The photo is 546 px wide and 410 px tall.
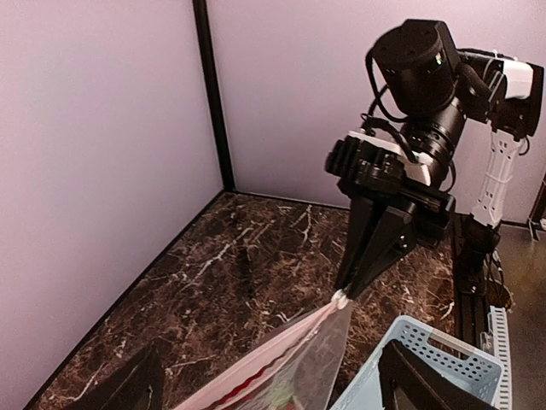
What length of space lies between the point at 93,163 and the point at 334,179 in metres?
0.65

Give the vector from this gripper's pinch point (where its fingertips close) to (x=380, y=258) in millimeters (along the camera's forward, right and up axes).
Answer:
(118, 86, 14)

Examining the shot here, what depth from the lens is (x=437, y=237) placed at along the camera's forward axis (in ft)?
0.70

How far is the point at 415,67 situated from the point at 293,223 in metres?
0.64

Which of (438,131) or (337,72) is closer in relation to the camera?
(438,131)

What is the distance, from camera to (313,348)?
21.0 cm

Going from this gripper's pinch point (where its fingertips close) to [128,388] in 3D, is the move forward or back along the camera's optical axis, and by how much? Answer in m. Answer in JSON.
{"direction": "back", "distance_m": 0.025}

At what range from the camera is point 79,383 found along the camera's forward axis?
42.5 centimetres

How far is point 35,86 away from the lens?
0.38 m

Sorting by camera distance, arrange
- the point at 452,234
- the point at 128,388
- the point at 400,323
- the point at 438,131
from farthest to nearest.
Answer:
the point at 452,234 → the point at 400,323 → the point at 438,131 → the point at 128,388

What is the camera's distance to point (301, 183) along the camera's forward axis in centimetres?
91.1

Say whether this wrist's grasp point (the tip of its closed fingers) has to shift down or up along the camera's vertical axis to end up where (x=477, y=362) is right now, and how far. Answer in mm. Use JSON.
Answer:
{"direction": "down", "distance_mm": 191}

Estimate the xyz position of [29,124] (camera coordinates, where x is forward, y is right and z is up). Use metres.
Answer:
(0.390, -0.423, 0.147)

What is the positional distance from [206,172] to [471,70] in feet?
2.65

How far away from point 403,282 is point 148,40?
0.82 metres

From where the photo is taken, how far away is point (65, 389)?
409 millimetres

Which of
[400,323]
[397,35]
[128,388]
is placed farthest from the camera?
[400,323]

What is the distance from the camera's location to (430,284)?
0.56m

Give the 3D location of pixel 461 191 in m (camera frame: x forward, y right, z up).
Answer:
(0.699, 0.551, 0.041)

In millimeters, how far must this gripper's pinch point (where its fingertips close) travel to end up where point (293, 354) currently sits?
105

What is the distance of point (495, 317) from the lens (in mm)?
443

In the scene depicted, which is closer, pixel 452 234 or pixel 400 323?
pixel 400 323

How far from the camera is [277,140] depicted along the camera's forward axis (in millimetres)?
868

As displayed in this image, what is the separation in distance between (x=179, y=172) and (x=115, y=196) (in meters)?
0.23

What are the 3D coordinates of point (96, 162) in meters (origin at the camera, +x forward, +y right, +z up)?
(0.545, -0.358, 0.092)

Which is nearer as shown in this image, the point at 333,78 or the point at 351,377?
the point at 351,377

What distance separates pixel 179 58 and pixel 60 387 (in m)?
0.85
